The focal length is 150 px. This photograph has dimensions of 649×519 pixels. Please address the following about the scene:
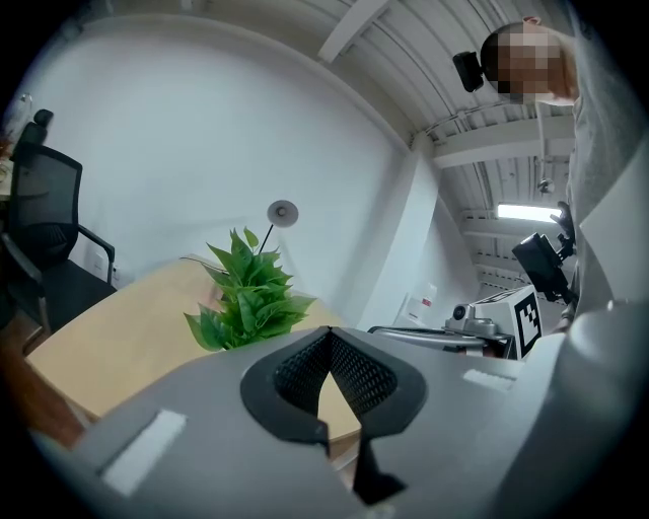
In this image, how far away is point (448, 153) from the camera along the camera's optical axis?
46.13 inches

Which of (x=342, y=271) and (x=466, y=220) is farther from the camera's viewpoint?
(x=466, y=220)

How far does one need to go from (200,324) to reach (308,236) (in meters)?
0.959

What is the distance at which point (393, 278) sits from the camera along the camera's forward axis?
4.140 feet

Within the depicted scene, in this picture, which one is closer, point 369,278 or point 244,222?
point 244,222

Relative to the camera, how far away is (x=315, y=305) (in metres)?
0.971

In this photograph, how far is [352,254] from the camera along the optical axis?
1.305 m

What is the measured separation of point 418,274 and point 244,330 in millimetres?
2125

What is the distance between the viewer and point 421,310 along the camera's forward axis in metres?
1.435

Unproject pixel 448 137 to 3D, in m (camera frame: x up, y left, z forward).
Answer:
(1.364, -1.399, 1.192)

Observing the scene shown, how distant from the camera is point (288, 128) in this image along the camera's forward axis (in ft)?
2.947

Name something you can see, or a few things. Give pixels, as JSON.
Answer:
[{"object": "plant", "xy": [245, 295]}]

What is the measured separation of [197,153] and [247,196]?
446 millimetres

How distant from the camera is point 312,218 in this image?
1.102 meters

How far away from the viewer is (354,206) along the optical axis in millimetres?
1247

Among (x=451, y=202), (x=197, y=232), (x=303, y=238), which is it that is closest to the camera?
(x=197, y=232)

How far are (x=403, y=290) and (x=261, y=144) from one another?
5.440ft

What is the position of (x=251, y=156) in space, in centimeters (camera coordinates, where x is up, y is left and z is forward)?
(65.4, 48.3, 83.8)
